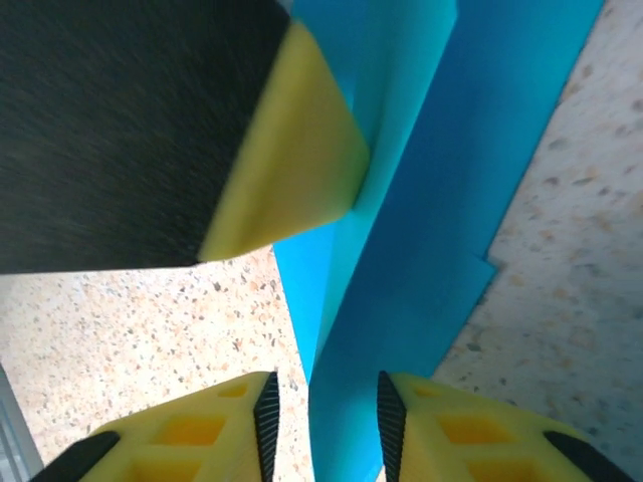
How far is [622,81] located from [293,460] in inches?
5.32

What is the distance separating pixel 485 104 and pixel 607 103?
0.024m

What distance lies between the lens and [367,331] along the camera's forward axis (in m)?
0.098

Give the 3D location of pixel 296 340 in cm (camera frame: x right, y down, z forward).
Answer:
(-0.8, 3.1, 12.6)

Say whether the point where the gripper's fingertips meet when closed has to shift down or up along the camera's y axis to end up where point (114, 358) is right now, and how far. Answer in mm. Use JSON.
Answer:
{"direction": "down", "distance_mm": 24}

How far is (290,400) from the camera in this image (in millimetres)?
130

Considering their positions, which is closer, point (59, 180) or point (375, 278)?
point (59, 180)

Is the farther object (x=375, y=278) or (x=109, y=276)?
(x=109, y=276)

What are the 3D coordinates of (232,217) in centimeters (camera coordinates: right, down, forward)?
(-1.3, -0.4, 5.7)

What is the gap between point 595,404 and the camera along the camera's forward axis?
81mm

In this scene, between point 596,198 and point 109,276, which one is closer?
point 596,198

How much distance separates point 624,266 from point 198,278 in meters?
0.140

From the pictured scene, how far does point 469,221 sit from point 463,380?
0.039m

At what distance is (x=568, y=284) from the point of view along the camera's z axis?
84 mm

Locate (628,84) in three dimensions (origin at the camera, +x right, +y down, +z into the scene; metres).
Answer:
(0.062, -0.033, 0.079)

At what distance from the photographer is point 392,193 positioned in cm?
9.1

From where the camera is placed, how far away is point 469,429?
6.9 centimetres

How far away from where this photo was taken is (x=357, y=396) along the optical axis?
102 mm

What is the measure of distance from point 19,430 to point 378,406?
0.312 metres

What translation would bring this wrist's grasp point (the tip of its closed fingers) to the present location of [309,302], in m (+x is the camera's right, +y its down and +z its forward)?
(-0.005, -0.016, 0.031)

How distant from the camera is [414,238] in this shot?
9.3 centimetres

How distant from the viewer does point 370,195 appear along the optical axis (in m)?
0.093

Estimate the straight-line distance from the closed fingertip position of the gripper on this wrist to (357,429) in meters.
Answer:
0.019

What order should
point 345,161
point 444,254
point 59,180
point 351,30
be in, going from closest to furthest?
point 59,180 → point 345,161 → point 444,254 → point 351,30

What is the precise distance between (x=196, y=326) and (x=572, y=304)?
0.133 m

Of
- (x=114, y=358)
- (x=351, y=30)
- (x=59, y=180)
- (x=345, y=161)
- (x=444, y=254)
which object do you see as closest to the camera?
(x=59, y=180)

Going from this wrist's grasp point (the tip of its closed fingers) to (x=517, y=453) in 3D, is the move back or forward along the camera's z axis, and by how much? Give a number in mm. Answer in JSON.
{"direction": "back", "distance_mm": 37}
